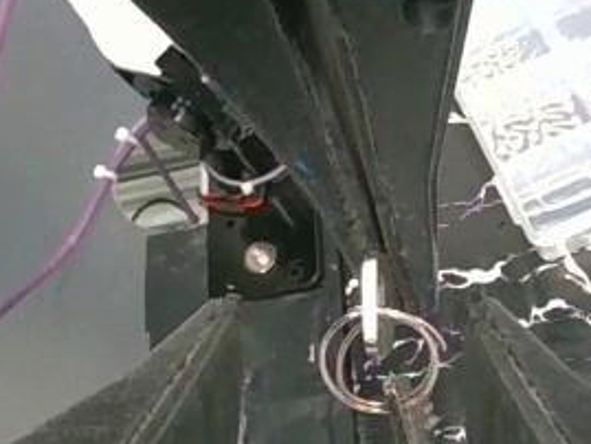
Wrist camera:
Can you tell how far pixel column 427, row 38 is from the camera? Approx. 5.5 inches.
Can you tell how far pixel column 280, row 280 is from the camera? Approx. 22.3 inches.
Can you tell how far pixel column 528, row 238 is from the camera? Approx. 19.4 inches.
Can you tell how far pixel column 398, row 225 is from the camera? Approx. 6.7 inches.
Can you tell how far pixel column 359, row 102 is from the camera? Approx. 6.0 inches.
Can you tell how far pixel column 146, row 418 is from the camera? Approx. 3.7 inches.
